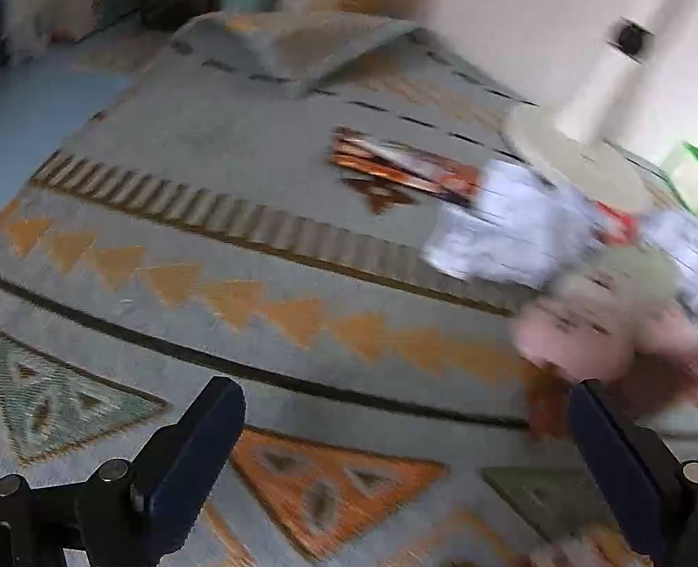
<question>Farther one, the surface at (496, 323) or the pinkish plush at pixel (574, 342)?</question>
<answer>surface at (496, 323)</answer>
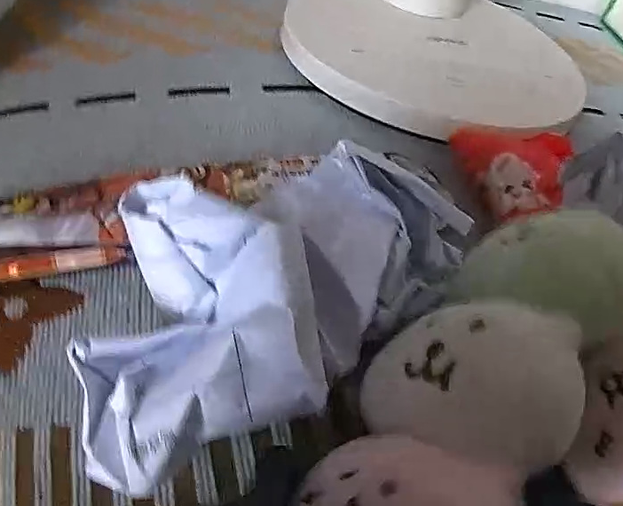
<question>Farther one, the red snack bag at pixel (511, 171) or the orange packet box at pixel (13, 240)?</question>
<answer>red snack bag</answer>
